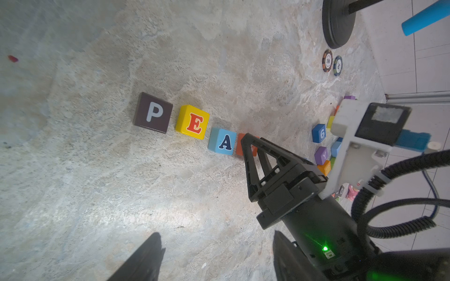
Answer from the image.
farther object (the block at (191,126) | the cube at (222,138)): The cube.
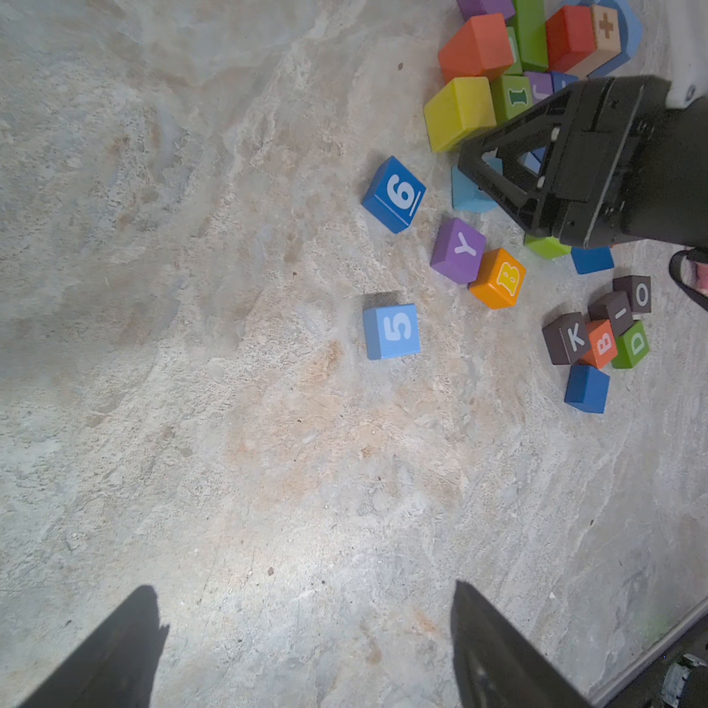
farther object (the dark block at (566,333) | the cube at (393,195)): The dark block.
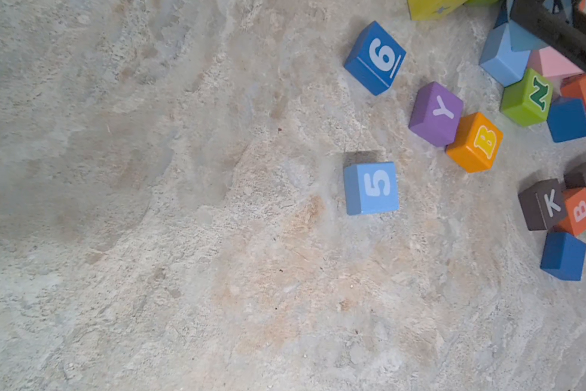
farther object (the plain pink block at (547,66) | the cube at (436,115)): The plain pink block.
